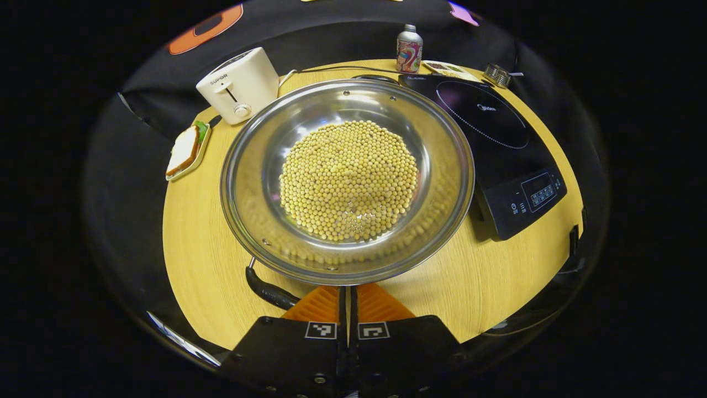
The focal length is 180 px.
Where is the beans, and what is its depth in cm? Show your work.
Location: (348, 180)
Edges: (279, 183), (417, 179)
Apparent size = √((417 - 279)² + (183 - 179)²) = 138 px
Physical size ≈ 16.1 cm
Depth = focal length · physical size / apparent size = 180 · 16.1 / 138 = 21.0 cm
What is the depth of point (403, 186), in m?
0.189
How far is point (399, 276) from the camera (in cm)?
17.5
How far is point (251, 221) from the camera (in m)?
0.147
